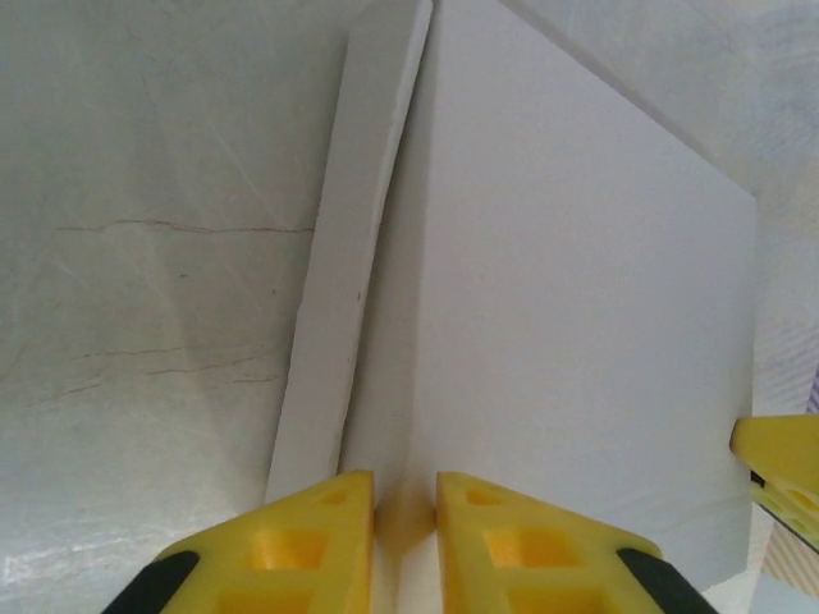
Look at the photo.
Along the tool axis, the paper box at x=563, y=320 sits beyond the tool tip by 0.042 m.
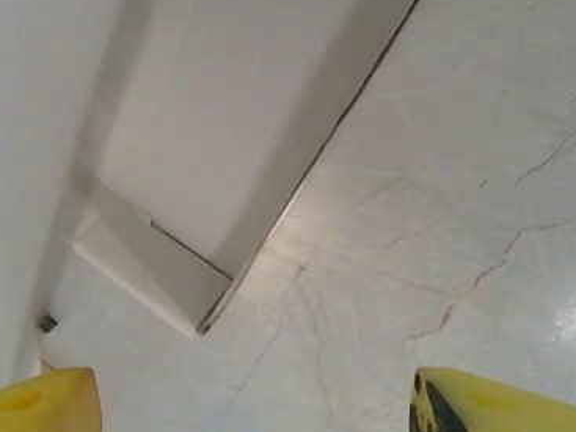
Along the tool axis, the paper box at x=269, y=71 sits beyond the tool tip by 0.122 m.
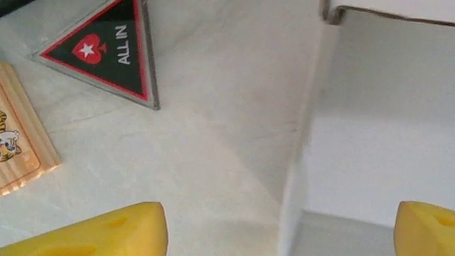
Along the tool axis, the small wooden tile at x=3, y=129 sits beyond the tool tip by 0.086 m.
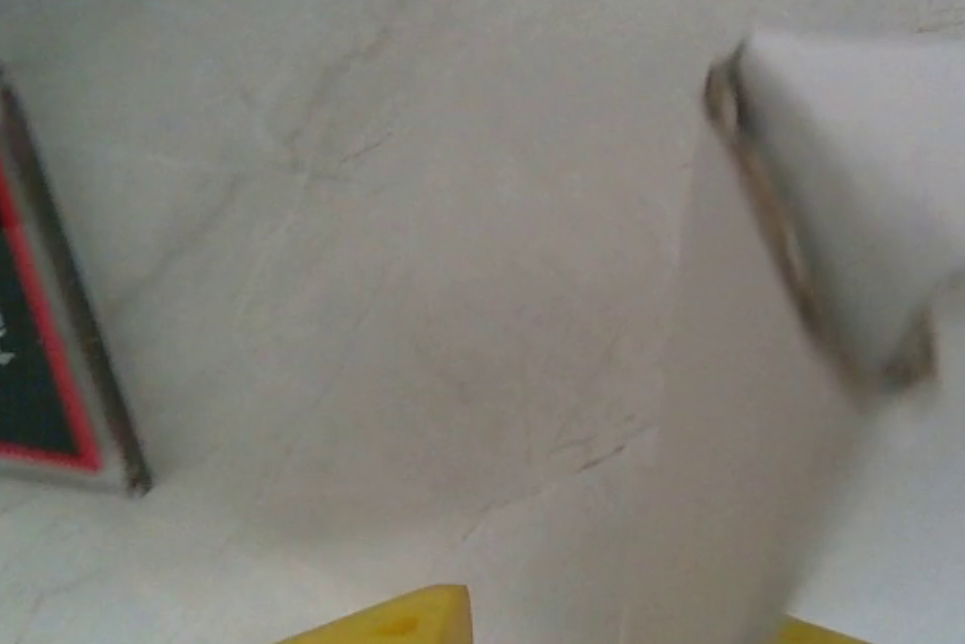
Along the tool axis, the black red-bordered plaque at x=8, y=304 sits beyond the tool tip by 0.035 m.
